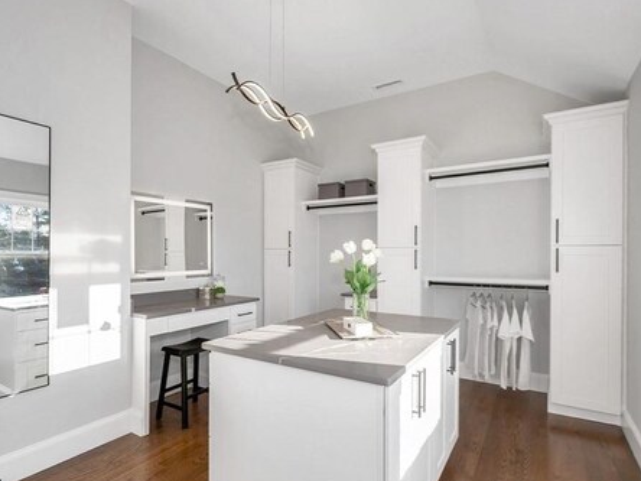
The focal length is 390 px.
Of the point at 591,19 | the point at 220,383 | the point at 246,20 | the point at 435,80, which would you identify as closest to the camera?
the point at 220,383

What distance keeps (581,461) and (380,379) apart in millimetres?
2053

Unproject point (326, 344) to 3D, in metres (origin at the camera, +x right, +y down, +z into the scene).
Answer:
(0.02, 0.50, 1.87)

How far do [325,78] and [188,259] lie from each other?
2333 mm

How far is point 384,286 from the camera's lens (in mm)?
4021

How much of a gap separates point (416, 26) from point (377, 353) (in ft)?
9.06

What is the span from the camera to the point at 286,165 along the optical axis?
456 centimetres

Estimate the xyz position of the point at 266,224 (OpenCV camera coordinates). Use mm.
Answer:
(-670, -182, 4707)

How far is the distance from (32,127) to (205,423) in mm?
2358

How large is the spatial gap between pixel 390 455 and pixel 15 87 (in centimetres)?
277

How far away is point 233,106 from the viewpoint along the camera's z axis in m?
4.32

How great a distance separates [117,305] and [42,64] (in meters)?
1.63

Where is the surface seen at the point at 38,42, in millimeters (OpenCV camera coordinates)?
(-1733, -1205, 2350)

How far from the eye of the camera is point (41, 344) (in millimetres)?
2305

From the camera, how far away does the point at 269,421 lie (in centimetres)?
166

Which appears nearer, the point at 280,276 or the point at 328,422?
the point at 328,422

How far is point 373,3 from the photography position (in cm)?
297

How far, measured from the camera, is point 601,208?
10.3 feet

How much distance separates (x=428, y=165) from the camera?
163 inches

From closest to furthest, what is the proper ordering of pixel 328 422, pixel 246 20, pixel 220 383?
1. pixel 328 422
2. pixel 220 383
3. pixel 246 20

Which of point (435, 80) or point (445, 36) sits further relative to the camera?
point (435, 80)

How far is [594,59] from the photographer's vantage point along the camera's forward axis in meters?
2.93

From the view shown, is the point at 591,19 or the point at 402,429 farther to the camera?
the point at 591,19
